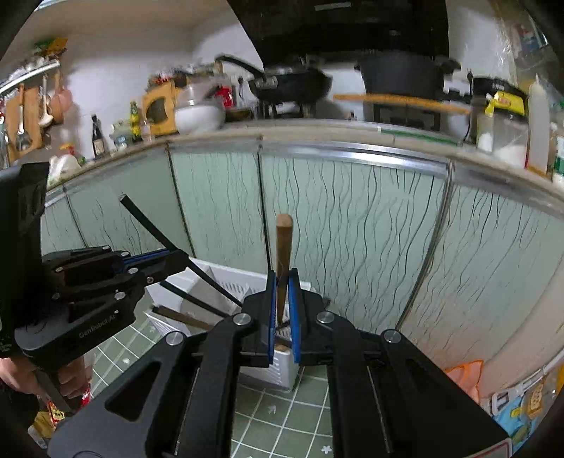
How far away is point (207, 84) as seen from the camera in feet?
2.032

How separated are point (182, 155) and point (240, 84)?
0.688m

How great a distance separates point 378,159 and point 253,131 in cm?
31.7

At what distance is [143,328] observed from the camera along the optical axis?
36.3cm

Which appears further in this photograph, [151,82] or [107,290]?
[151,82]

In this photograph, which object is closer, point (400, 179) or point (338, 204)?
point (400, 179)

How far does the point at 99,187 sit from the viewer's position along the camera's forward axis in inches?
21.10

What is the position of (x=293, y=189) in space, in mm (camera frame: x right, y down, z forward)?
(34, -88, 528)

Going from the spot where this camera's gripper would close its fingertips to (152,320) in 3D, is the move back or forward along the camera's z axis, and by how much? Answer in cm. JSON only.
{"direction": "forward", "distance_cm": 15.3}

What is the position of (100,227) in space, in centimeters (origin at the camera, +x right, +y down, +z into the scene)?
(-62.9, 0.7, 56.6)

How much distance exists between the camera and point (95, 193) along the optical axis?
526 millimetres

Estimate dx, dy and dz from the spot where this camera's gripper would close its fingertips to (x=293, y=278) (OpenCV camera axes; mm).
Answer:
(6, -9, -19)

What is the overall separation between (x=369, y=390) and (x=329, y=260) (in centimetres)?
53.3

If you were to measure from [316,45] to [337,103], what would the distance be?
30.2 centimetres

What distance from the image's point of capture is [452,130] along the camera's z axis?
604mm

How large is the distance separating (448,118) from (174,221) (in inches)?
48.60

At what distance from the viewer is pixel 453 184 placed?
0.303m

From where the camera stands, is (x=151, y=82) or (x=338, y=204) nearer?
(x=338, y=204)

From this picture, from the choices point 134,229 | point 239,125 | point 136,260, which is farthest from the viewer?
point 134,229

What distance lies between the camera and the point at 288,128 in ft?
1.561

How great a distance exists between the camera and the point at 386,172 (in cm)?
38.7

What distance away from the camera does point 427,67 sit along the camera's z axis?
36.9cm

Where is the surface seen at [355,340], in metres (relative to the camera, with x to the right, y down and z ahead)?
(0.027, 0.041, 0.066)

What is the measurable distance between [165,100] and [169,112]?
82 millimetres

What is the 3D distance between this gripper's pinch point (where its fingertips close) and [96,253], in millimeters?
155

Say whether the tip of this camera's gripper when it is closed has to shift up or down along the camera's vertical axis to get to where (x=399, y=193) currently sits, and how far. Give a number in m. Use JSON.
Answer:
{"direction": "up", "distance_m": 0.101}

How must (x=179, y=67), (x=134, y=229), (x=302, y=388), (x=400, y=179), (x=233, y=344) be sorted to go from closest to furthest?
(x=233, y=344) → (x=302, y=388) → (x=400, y=179) → (x=134, y=229) → (x=179, y=67)
